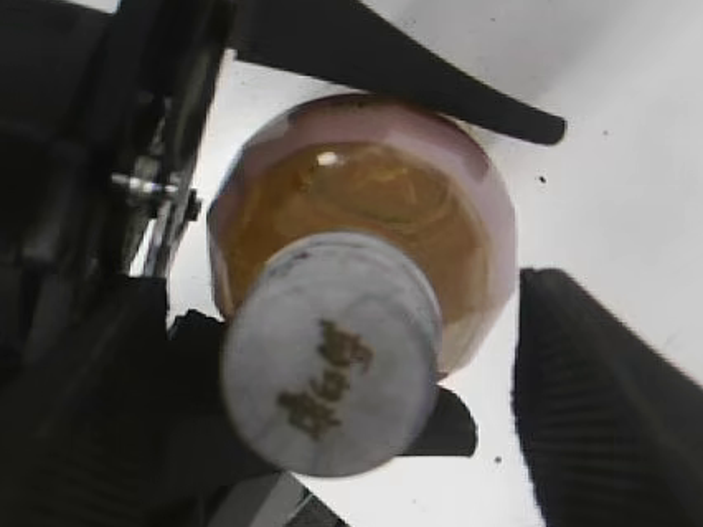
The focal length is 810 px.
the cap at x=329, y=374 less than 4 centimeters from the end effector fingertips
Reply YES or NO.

YES

